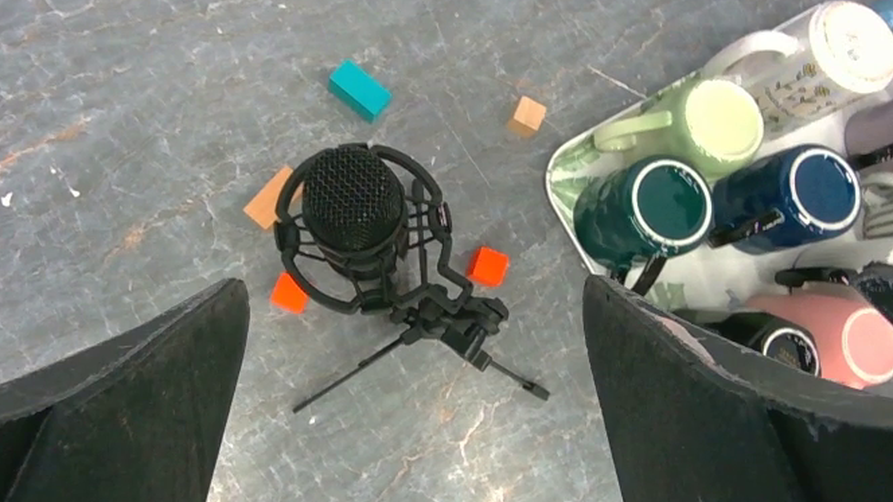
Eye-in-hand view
Would turning the camera left swing it away from or toward the dark green mug at pixel (643, 209)? Answer in JSON.
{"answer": "away from"}

If a tool sweeps the shiny dark blue mug at pixel (786, 202) leftward in the camera image, does the shiny dark blue mug at pixel (786, 202) get closer to the wooden block at pixel (523, 123)? Answer in JSON.
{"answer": "yes"}

Would moving the gripper rightward in the image take it from the wooden block at pixel (523, 123) toward the shiny dark blue mug at pixel (786, 202)? Answer in JSON.
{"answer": "yes"}

If a waterline drawn on the image rose steadily from its bottom edge, which of the orange cube at pixel (488, 260) or the wooden block at pixel (523, 123) would it reach last? Answer in JSON.
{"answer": "the wooden block"}

